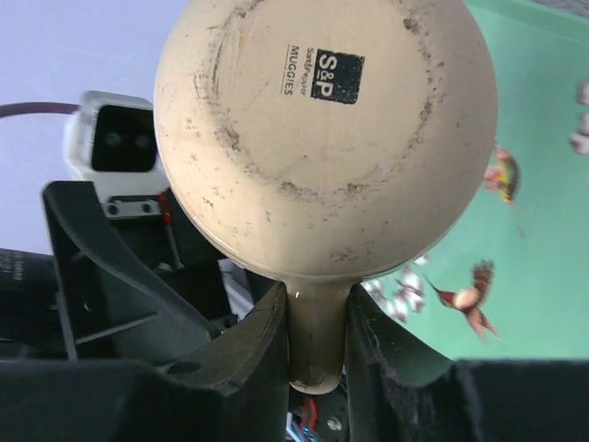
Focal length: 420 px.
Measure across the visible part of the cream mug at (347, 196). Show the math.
True size ≈ 7.3 cm
Edges: (177, 196), (472, 196)
Size in the image = 472 - 177 = 295 px
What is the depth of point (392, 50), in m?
0.090
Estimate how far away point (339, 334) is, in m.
0.127
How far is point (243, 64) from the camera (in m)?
0.090
